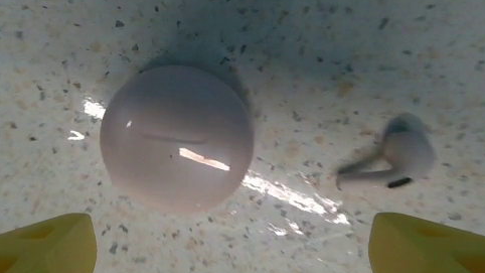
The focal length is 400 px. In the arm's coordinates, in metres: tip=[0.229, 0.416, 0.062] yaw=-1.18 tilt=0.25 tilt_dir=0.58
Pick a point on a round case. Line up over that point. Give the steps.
Round case: at (176, 135)
Where the gripper would land: (236, 174)
Offset right in the picture ≈ -0.018 m
Offset up in the picture ≈ 0.014 m
Picture right, in the arm's axes = (cos(yaw), sin(yaw)) = (cos(-1.18), sin(-1.18)) = (0.381, -0.925)
Picture up, in the arm's axes = (-sin(yaw), cos(yaw)) = (0.925, 0.381)
Move = offset right × picture right + offset up × picture up = -0.018 × (0.381, -0.925) + 0.014 × (0.925, 0.381) = (0.006, 0.022) m
Target = tip + move = (0.229, 0.416) + (0.006, 0.022) = (0.235, 0.438) m
Length of the move = √(0.006² + 0.022²) = 0.023 m
Lined up before the move (within 0.02 m)? 0.023 ≥ 0.02, so no
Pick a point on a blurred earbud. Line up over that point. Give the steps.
Blurred earbud: at (395, 158)
Where the gripper would land: (236, 174)
Offset right in the picture ≈ 0.052 m
Offset up in the picture ≈ 0.001 m
Picture right, in the arm's axes = (cos(yaw), sin(yaw)) = (cos(-1.18), sin(-1.18)) = (0.381, -0.925)
Picture up, in the arm's axes = (-sin(yaw), cos(yaw)) = (0.925, 0.381)
Move = offset right × picture right + offset up × picture up = 0.052 × (0.381, -0.925) + 0.001 × (0.925, 0.381) = (0.021, -0.048) m
Target = tip + move = (0.229, 0.416) + (0.021, -0.048) = (0.250, 0.368) m
Length of the move = √(0.021² + (-0.048)²) = 0.052 m
Lined up before the move (within 0.02 m)? 0.052 ≥ 0.02, so no
